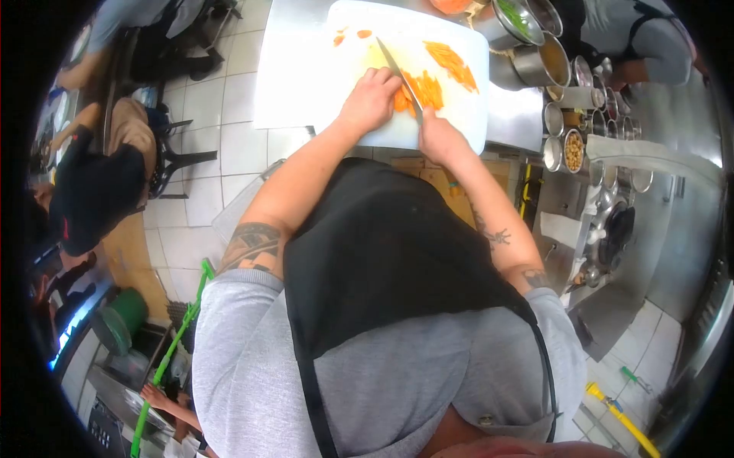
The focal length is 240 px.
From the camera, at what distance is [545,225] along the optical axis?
117.6 cm

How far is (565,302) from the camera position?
101.3 cm

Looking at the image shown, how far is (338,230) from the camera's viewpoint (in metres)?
0.23

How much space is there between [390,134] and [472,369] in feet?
1.44

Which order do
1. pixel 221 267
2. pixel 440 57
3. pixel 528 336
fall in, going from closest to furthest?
pixel 528 336, pixel 221 267, pixel 440 57

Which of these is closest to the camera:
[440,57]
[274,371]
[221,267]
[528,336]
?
[274,371]

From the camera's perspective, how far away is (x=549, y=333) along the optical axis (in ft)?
0.62

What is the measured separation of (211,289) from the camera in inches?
6.80

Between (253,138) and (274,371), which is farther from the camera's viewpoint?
(253,138)

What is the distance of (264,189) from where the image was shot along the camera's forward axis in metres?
0.27

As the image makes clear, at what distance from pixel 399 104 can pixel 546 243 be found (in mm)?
1253

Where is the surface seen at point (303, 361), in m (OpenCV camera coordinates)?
(-0.053, 0.089, 0.129)

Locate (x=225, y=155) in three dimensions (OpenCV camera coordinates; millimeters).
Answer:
(-889, -397, 1058)

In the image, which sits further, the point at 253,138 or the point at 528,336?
the point at 253,138

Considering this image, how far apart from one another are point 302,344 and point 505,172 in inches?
66.51

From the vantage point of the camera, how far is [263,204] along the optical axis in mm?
257

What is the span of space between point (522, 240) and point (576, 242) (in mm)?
1003

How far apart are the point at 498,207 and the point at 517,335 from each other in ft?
0.75

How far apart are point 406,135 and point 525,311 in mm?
396

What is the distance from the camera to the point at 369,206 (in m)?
0.28

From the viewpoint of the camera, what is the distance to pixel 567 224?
102.5 cm

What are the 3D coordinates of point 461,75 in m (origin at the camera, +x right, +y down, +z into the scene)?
(0.176, -0.342, 0.433)

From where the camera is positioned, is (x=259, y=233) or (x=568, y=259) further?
(x=568, y=259)
